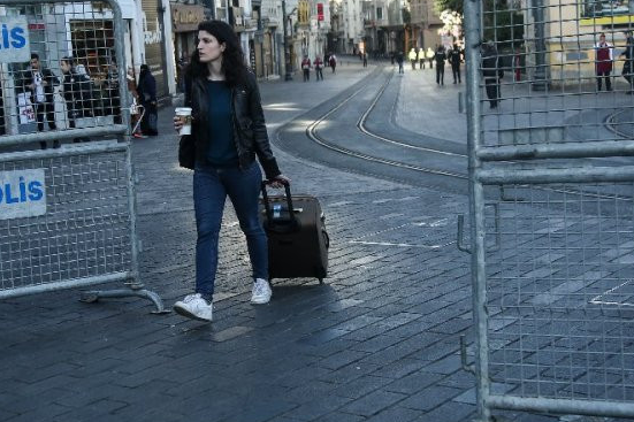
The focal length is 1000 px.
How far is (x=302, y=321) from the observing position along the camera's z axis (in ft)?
19.5

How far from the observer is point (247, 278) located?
7.28 metres

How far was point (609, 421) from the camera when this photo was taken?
4150mm

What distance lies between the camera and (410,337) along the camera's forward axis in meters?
5.51

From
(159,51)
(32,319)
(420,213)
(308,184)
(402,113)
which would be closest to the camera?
(32,319)

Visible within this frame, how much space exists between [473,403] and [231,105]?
98.5 inches

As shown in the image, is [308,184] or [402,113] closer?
[308,184]

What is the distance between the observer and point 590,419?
13.4ft

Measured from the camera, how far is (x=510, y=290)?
6343 mm

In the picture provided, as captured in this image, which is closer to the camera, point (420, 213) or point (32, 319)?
point (32, 319)

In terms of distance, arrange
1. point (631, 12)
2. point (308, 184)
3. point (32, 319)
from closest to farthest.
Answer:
1. point (631, 12)
2. point (32, 319)
3. point (308, 184)

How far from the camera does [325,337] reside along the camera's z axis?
5586mm

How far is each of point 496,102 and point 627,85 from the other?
0.46 m

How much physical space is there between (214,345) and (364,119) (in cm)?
1921

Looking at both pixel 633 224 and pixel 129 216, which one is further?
pixel 129 216

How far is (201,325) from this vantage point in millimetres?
5968

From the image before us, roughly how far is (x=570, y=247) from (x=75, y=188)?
310 centimetres

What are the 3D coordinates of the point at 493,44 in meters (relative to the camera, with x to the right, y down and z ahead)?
(0.65, -0.62, 3.69)

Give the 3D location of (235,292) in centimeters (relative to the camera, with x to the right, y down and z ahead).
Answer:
(-56, 55, 685)

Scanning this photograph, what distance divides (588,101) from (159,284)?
4.27 m

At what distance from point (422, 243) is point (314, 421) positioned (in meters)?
4.12

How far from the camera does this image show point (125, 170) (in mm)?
6507

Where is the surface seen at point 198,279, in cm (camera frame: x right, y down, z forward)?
(-71, 41, 602)
